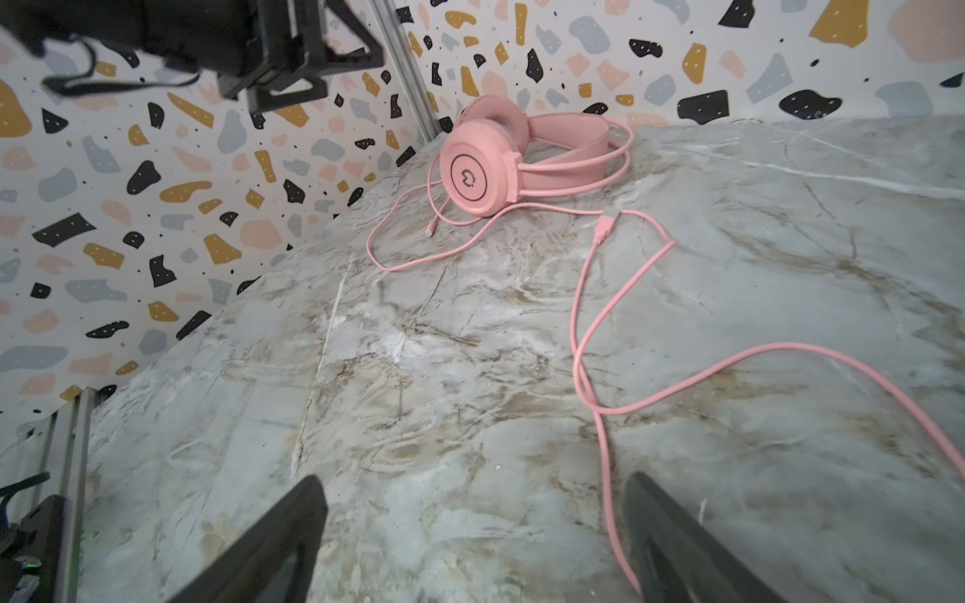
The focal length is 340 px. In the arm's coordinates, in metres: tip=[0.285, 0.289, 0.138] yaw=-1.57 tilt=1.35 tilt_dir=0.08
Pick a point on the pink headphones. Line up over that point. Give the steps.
Pink headphones: at (487, 177)
Where the gripper would land: (551, 594)
Error right in the image ≈ 0.003 m
Error up in the image ≈ 0.328 m
Image right, in the arm's axes = (cos(yaw), sin(yaw)) = (cos(-1.57), sin(-1.57)) = (0.001, -1.000)
Image up, in the arm's axes = (-sin(yaw), cos(yaw)) = (1.000, 0.001)
Move = error right * image right + error up * image up = 0.003 * (0.001, -1.000) + 0.328 * (1.000, 0.001) = (0.328, -0.003) m
Target = tip + move = (0.285, 0.289) + (0.328, -0.003) = (0.613, 0.286) m
Distance to move = sqrt(0.328^2 + (-0.003)^2) = 0.328 m
Lined up to begin with (within 0.02 m)? 0.328 >= 0.02, so no
